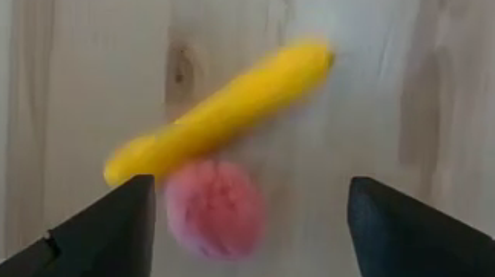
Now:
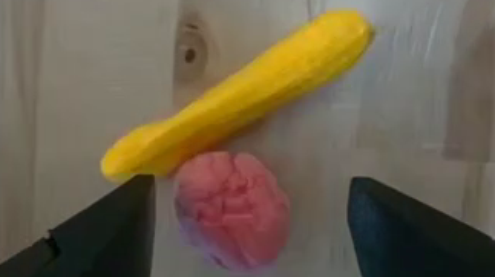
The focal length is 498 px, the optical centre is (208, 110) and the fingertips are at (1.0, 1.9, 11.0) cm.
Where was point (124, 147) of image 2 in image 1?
[124, 156]
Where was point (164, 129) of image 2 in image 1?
[159, 140]
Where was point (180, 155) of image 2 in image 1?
[171, 162]
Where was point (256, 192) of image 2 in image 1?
[236, 193]
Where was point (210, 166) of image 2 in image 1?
[197, 171]
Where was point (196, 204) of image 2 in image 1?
[186, 204]
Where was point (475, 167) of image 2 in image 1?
[426, 170]
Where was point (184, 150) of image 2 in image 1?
[175, 158]
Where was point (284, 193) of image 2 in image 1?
[260, 194]
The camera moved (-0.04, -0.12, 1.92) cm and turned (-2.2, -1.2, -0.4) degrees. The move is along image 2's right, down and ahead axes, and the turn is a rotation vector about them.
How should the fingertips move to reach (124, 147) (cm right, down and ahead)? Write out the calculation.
In image 1: (124, 156)
Lens distortion: small
Without the rotation = (124, 156) rotated by (2.2, 1.2, 0.4) degrees = (135, 136)
Parallax in x = 135 - 124 = 11 px
Pixels from centre = 135 - 208 = -73 px
Depth = (focal length * move right - pixels from centre * move ahead) / parallax = (498 * (-0.04) - (-73) * 1.92) / 11 = (-19.92 - (-140.16)) / 11 = 120.24 / 11 = 10.9 cm
Right of the camera = (x - centre x) * depth / focal length = (124 - 208) * 10.9 / 498 = -1.8 cm
Down from the camera = (y - centre y) * depth / focal length = (147 - 110) * 10.9 / 498 = 0.8 cm
From the fingertips = (right, down, depth) - fingertips = (-1.8, 0.8, 10.9) - (1.0, 1.9, 11.0) = (-2.8, -1.1, -0.1) cm
If I closed now, would that point be between the fingertips? maybe
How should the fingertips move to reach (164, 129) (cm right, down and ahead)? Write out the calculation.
In image 1: (159, 140)
Lens distortion: small
Without the rotation = (159, 140) rotated by (2.2, 1.2, 0.4) degrees = (169, 121)
Parallax in y = 121 - 129 = -8 px, too small to triangulate
Estimated depth ~ 11.2 cm
Right of the camera = (x - centre x) * depth / focal length = (164 - 208) * 11.2 / 498 = -1.0 cm
Down from the camera = (y - centre y) * depth / focal length = (129 - 110) * 11.2 / 498 = 0.4 cm
From the fingertips = (right, down, depth) - fingertips = (-1.0, 0.4, 11.2) - (1.0, 1.9, 11.0) = (-2.0, -1.5, 0.2) cm
If I closed now, would that point be between the fingertips? maybe
